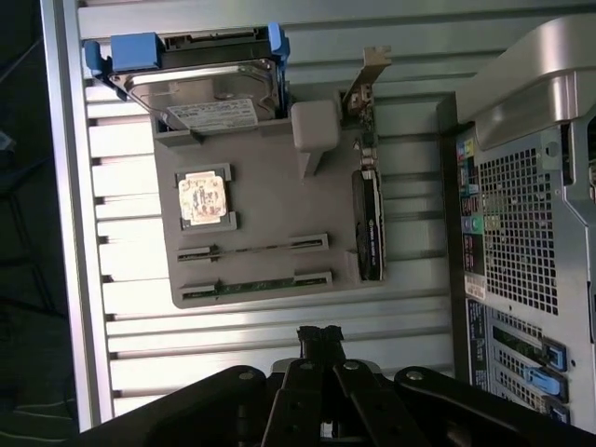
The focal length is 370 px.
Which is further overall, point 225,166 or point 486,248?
point 225,166

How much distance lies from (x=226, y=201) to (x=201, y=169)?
0.039m

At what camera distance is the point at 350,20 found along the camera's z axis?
14.60 inches

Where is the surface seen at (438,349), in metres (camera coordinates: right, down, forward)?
(0.145, 0.125, 0.374)

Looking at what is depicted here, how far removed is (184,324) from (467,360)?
0.285 m

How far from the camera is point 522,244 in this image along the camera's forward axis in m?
0.266

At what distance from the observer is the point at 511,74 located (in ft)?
0.777

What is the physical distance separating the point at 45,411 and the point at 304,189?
54.91 inches

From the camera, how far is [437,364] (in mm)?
374

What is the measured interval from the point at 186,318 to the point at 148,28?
11.75 inches

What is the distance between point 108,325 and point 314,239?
0.755 feet

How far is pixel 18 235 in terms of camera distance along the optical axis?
3.877 feet

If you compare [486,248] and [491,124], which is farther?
[486,248]

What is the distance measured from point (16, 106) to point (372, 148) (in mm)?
1404

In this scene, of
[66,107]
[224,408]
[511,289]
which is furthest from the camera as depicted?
[66,107]

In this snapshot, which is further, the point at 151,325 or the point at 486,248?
the point at 151,325

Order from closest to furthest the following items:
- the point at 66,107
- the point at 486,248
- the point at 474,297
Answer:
the point at 486,248, the point at 474,297, the point at 66,107

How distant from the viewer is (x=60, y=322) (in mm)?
1211

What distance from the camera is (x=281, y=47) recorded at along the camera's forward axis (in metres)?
0.209

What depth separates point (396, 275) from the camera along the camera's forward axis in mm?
373

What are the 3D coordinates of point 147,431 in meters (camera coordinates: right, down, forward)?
(-0.031, 0.043, 0.076)

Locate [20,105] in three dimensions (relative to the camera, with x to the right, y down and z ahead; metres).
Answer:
(-0.924, -0.410, 1.213)

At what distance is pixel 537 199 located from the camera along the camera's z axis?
24.6 cm
